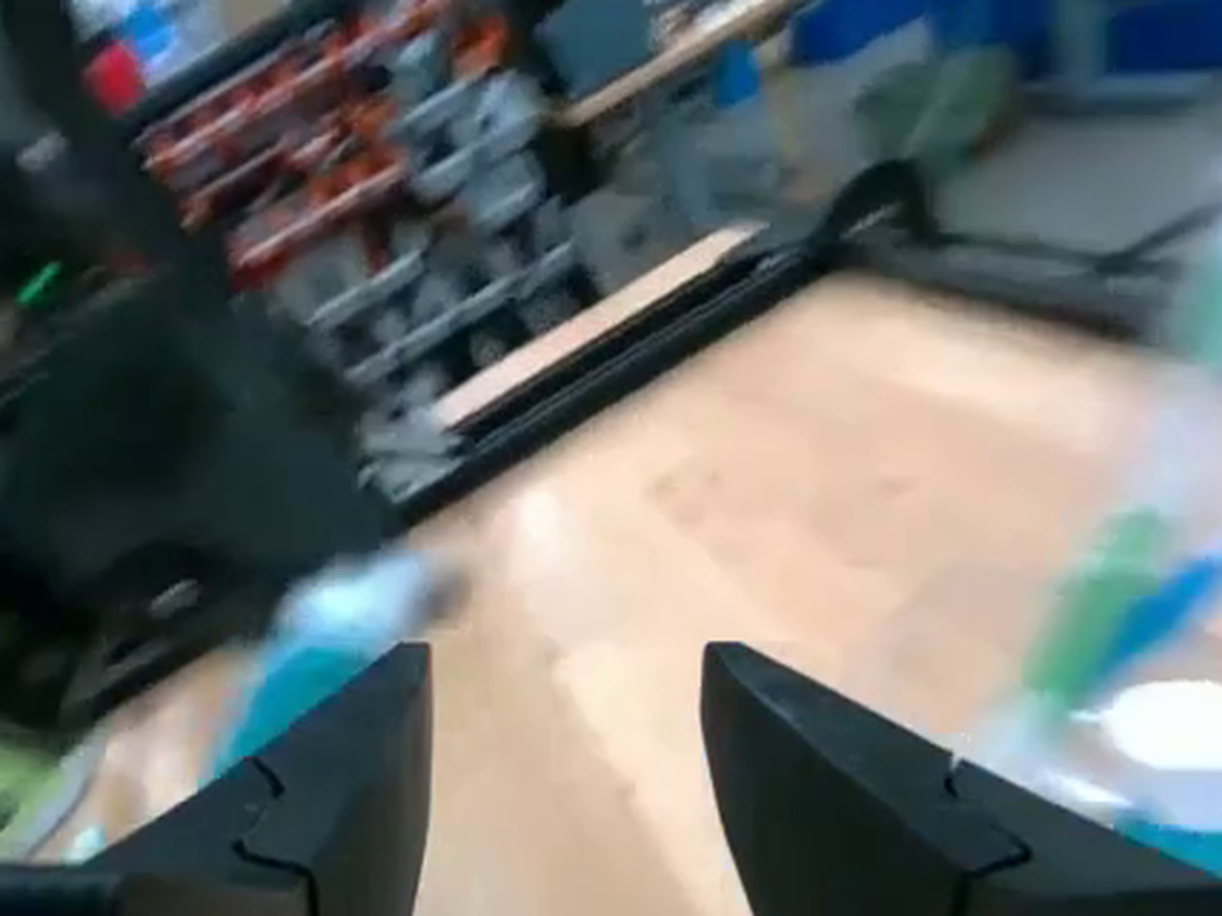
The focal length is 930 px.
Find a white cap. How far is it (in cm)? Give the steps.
Location: (1189, 728)
Opposite edges: (1190, 682), (1190, 828)
Apparent size = 828 - 682 = 146 px
True size ≈ 2.8 cm
Distance = focal length * true size / apparent size = 930 * 2.8 / 146 = 17.8 cm
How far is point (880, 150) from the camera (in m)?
2.715
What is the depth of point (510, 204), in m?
2.128
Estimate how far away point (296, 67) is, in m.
1.941
